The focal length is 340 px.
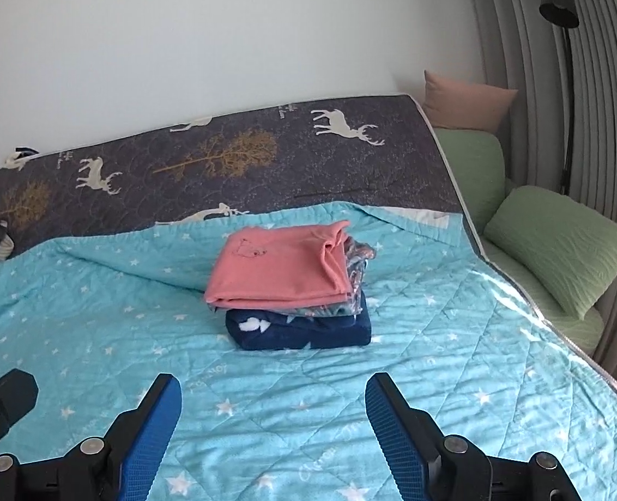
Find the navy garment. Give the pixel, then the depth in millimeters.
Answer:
[300, 334], 450 millimeters

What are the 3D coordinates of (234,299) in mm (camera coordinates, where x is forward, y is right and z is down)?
(408, -92, 60)

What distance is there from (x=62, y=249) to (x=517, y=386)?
4.114ft

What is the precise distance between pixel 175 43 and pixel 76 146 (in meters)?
0.61

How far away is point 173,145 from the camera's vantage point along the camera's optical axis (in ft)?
3.78

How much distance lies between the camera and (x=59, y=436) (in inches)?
11.20

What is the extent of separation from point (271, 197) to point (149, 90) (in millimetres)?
754

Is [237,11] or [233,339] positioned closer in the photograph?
[233,339]

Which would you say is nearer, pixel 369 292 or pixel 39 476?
pixel 39 476

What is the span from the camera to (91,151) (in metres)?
1.14

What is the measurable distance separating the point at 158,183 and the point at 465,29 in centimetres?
152.3

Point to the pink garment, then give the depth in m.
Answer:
(280,268), 0.434 m

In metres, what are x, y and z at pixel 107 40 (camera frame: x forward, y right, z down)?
(1.065, -0.832, -0.961)

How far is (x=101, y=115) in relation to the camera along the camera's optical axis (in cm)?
116.5

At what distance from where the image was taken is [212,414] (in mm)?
337

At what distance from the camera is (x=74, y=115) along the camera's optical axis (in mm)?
1139

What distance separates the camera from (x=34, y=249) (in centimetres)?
91.8

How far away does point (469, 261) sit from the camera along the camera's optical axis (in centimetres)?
83.1

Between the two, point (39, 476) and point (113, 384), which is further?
point (113, 384)
